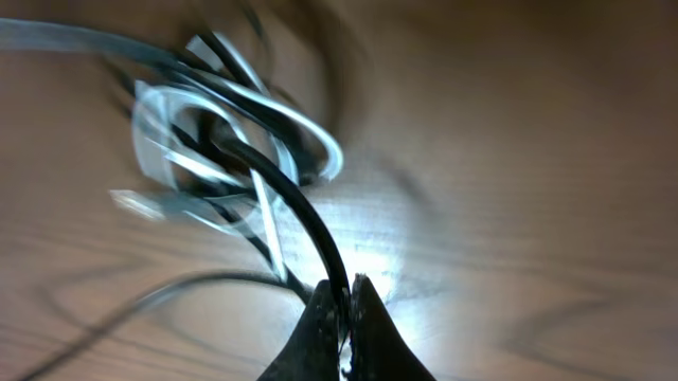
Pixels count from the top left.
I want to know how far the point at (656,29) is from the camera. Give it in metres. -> 0.16 m.
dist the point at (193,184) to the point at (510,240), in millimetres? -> 192 mm.
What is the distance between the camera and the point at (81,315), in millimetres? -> 258 mm.
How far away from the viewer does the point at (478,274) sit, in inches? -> 8 in.
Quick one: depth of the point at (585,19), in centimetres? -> 16 cm.
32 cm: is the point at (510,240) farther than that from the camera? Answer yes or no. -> No.
